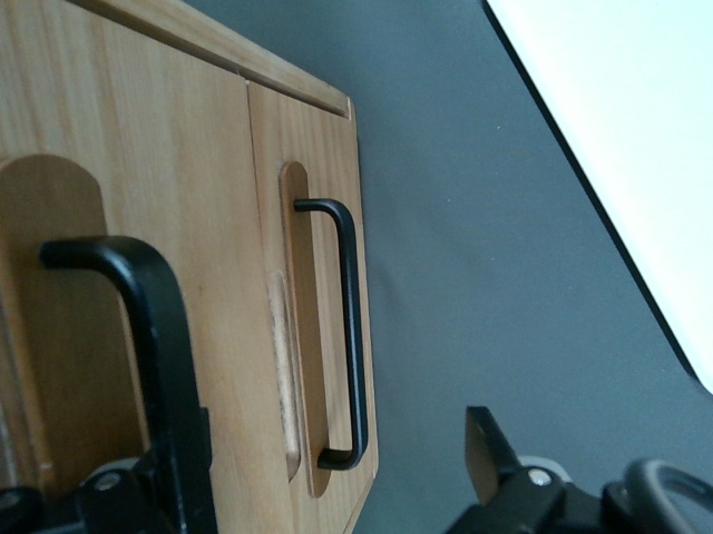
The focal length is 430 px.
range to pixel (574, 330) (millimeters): 337
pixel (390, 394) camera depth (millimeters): 399
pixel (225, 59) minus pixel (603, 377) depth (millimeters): -147
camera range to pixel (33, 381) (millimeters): 103
